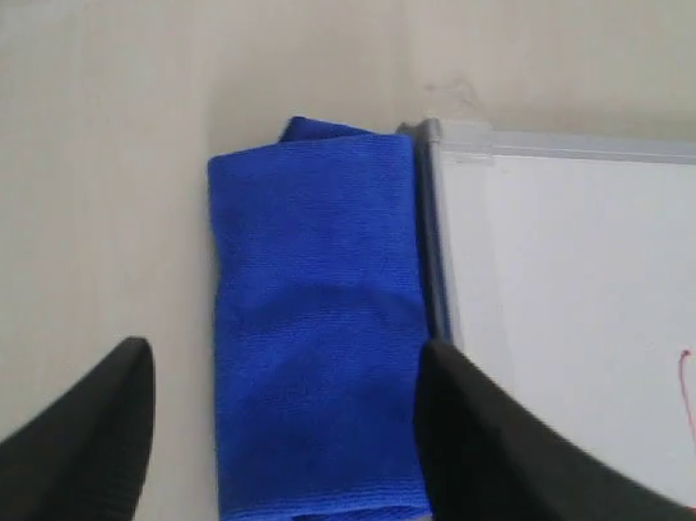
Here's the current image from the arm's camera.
Depth-wise, along the approach, the blue cloth at pixel 311,228 lies in front of the fingers by 127 millimetres.
Seen from the wrist camera, the blue cloth at pixel 311,228 is offset from the fingertips by 8 millimetres right.
